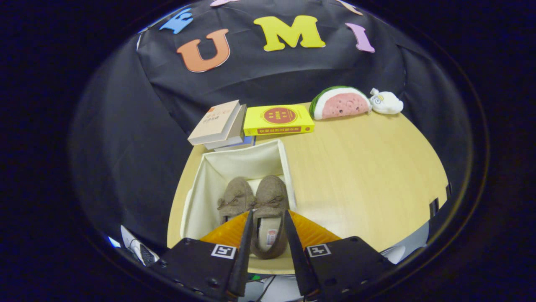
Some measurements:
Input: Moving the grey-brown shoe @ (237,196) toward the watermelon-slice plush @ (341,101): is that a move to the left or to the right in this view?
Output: Right
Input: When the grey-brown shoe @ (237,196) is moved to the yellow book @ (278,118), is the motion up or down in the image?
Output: Up
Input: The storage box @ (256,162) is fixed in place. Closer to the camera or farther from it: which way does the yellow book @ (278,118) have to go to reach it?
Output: Closer
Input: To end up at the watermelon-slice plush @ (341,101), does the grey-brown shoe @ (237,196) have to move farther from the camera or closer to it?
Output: Farther
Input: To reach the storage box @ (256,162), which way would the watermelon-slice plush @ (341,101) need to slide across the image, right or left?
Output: Left
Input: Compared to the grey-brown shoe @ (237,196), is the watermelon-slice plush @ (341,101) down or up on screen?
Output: Up
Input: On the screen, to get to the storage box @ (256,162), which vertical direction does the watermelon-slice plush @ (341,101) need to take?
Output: Down
